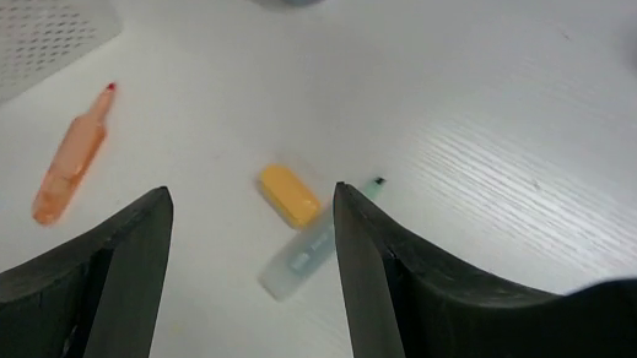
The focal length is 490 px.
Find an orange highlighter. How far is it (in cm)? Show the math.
Location: (85, 136)
Edges: (38, 221), (113, 84)
Size in the image = sqrt((113 - 38)**2 + (221 - 84)**2) = 156 px
Real size ~ 11.6 cm
Distance = focal length * real size / size in the image = 490 * 11.6 / 156 = 36.4 cm
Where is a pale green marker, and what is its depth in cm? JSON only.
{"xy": [311, 248], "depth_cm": 31.7}
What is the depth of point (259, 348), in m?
0.317
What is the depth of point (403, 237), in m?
0.101
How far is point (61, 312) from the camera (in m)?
0.072
